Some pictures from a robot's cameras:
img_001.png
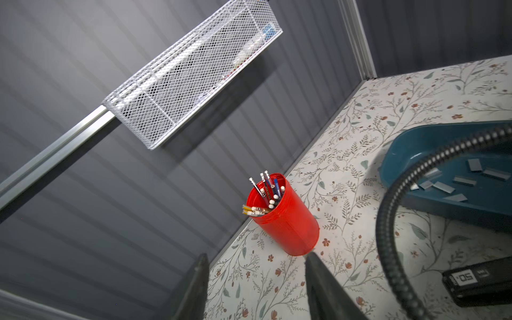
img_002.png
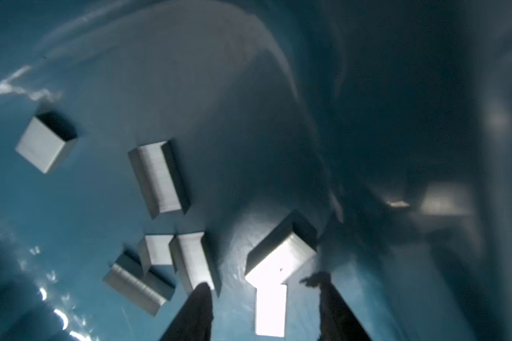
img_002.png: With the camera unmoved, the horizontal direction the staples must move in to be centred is right.
